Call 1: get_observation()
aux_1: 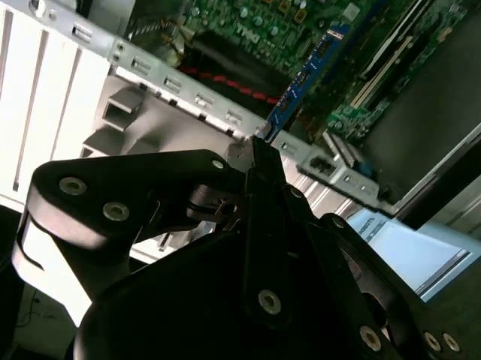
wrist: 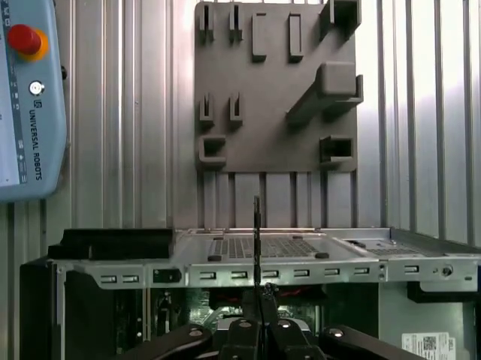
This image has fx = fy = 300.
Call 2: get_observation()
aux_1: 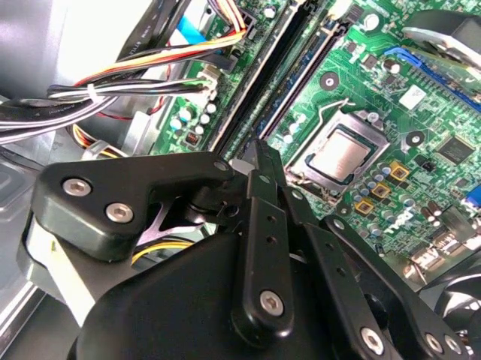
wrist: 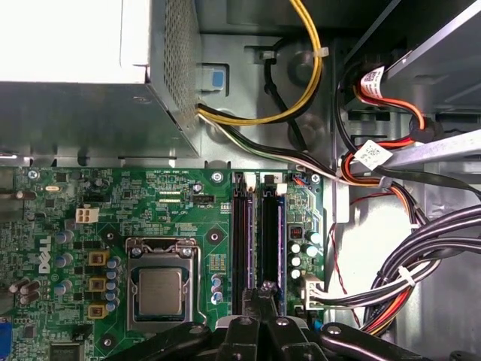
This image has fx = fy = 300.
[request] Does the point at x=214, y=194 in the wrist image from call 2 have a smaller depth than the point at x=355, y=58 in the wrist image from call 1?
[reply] Yes
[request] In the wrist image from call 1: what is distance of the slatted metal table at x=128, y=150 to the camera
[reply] 37.7 cm
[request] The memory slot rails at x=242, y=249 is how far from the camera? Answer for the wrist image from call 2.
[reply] 21.4 cm
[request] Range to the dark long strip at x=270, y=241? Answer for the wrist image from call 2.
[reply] 21.0 cm
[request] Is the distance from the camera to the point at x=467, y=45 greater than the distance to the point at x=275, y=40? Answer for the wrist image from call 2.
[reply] No
